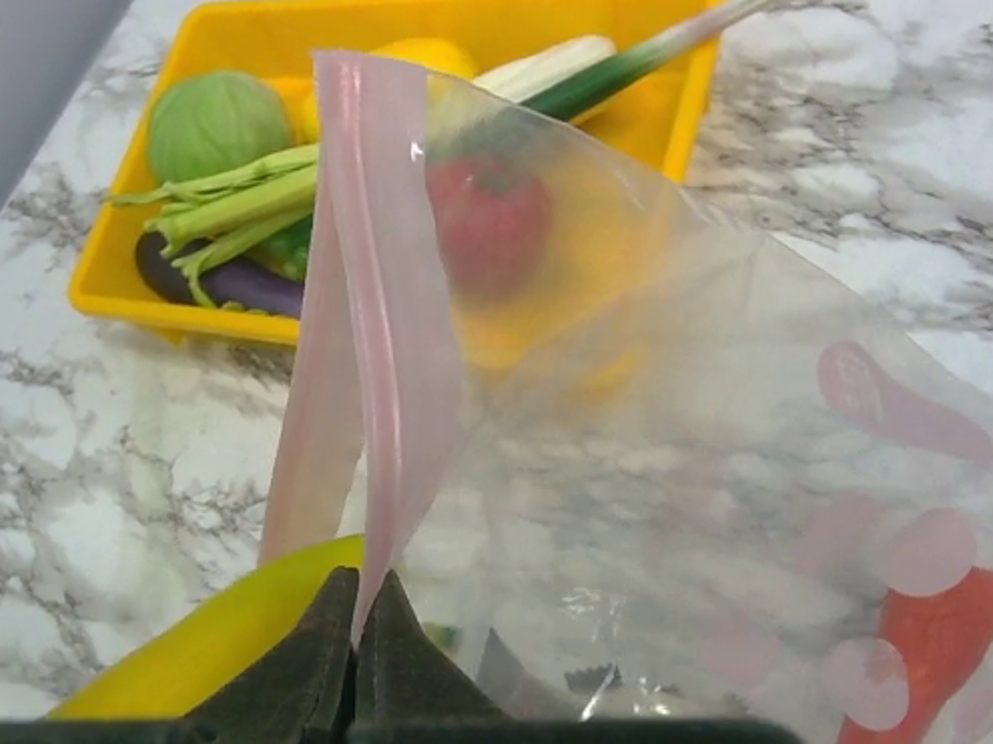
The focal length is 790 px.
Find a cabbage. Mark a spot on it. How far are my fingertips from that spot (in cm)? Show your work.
Where the fingertips would meet: at (366, 583), depth ≈ 14.9 cm
Cabbage: at (221, 119), depth ≈ 48.8 cm
Forward = object depth - fingertip depth = 48.8 - 14.9 = 33.9 cm
Right of the fingertips ≈ -10.4 cm
Down from the fingertips ≈ -24.4 cm
Distance = sqrt(forward^2 + right^2 + down^2) = sqrt(33.9^2 + (-10.4)^2 + (-24.4)^2) = 43.0 cm
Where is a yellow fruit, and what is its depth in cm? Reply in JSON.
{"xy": [458, 59], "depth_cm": 48.6}
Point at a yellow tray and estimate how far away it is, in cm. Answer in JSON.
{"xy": [265, 39], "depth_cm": 55.9}
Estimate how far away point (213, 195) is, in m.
0.488
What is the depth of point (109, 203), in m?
0.525
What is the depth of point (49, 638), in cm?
51.8
